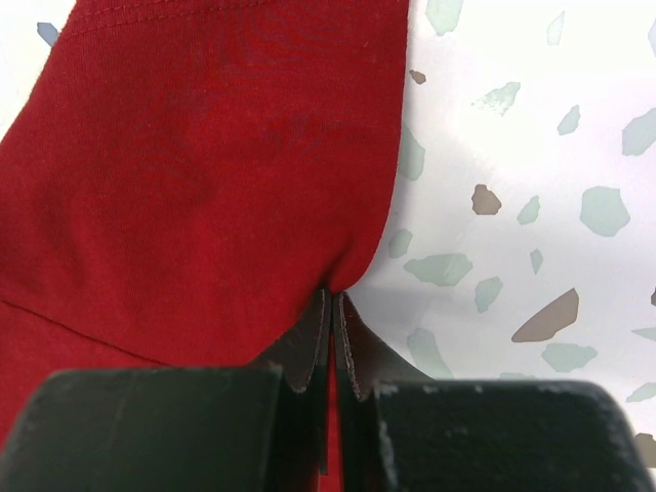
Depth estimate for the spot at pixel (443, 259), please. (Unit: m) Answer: 0.140 metres
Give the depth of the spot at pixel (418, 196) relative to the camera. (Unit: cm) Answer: 13.2 centimetres
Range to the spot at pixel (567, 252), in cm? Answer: 13.2 centimetres
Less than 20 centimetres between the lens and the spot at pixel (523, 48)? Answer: yes
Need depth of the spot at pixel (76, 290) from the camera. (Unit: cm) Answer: 16.1 centimetres
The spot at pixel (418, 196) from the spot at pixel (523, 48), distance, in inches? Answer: 2.0 inches
